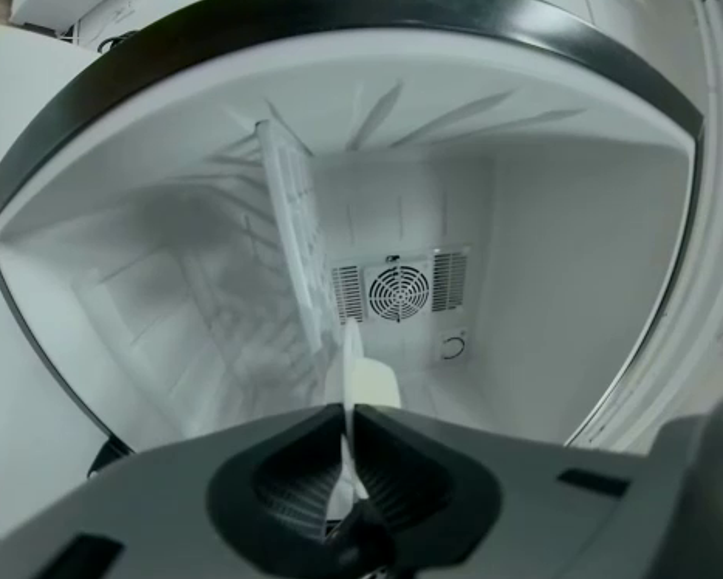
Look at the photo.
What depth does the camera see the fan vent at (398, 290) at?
~0.298 m
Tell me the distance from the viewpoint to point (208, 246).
~0.251 m
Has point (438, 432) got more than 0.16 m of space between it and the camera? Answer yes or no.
No
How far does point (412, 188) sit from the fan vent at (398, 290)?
~0.126 m
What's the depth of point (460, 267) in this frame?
~0.302 m
